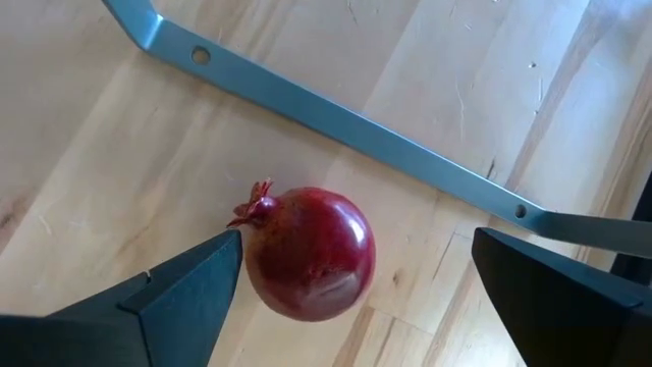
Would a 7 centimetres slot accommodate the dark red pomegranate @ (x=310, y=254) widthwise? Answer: yes
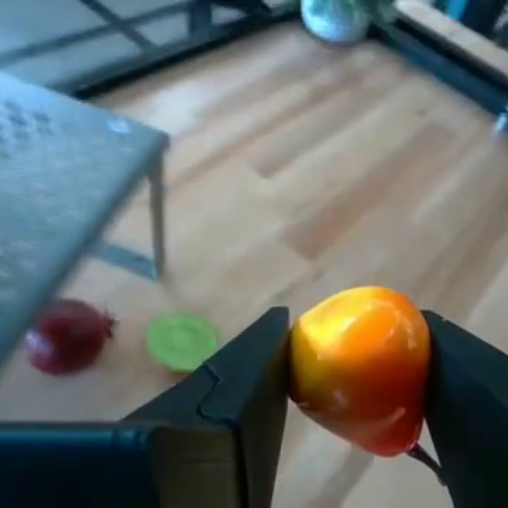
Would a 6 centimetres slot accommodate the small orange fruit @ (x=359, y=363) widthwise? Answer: yes
